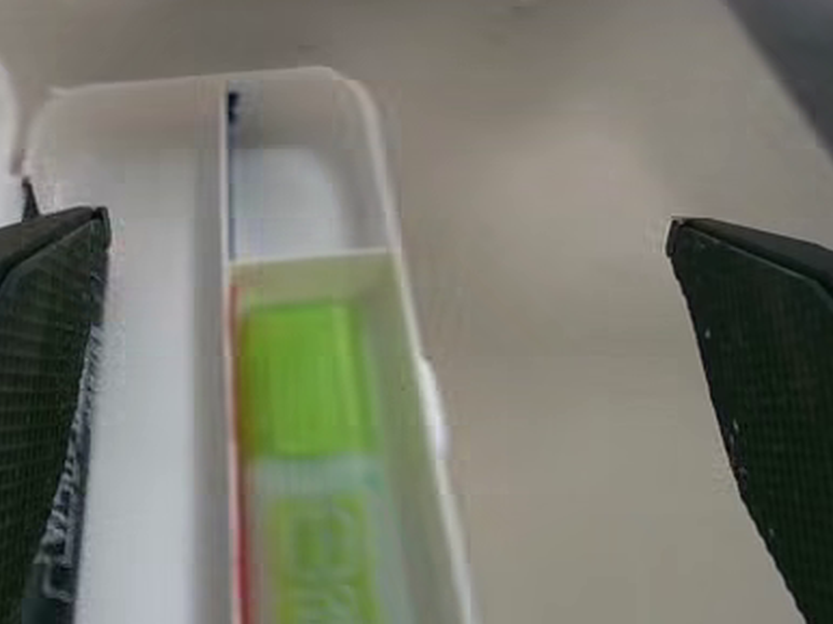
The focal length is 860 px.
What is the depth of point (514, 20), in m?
0.25
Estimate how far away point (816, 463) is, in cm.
7.3
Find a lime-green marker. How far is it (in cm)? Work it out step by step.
Location: (324, 594)
Opposite edges: (247, 507), (389, 500)
Apparent size = √((389 - 247)² + (507 - 500)²) = 142 px
Real size ≈ 2.6 cm
Depth = focal length · real size / apparent size = 860 · 2.6 / 142 = 15.7 cm
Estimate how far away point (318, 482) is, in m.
0.16
